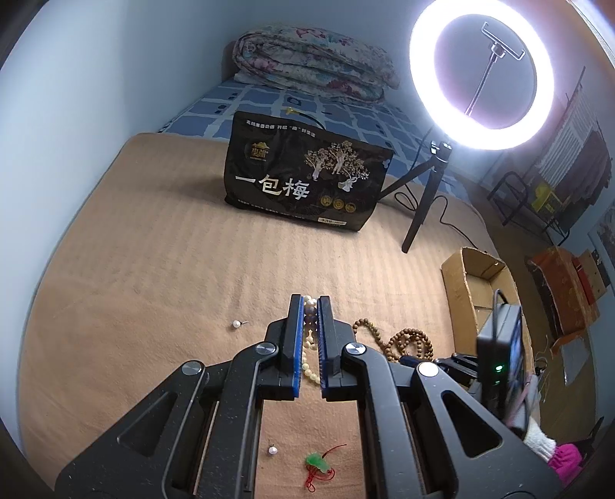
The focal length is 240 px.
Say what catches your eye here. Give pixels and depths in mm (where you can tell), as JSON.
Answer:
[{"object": "pearl necklace", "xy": [310, 319]}, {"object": "black bag", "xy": [308, 182], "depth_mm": 344}, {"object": "ring light tripod", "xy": [423, 204]}]

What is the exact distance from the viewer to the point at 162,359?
200mm

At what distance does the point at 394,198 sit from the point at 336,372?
1.616ft

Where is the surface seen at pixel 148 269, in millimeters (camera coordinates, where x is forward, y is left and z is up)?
(257, 208, -35)

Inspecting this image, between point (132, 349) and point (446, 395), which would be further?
point (132, 349)

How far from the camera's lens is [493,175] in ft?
5.526

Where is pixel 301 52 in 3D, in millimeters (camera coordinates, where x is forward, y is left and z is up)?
(749, 26, 789)

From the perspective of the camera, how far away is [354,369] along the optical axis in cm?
7.2

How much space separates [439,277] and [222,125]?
0.627m

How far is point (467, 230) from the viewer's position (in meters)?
0.530

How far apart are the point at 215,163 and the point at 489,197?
2128mm

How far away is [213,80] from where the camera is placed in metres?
0.738

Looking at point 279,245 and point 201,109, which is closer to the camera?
point 279,245

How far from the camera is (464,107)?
0.827 ft

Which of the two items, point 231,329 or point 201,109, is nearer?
point 231,329

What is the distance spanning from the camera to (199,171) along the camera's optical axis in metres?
0.393

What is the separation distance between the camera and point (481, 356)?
126mm

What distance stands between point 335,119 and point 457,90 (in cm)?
58.8
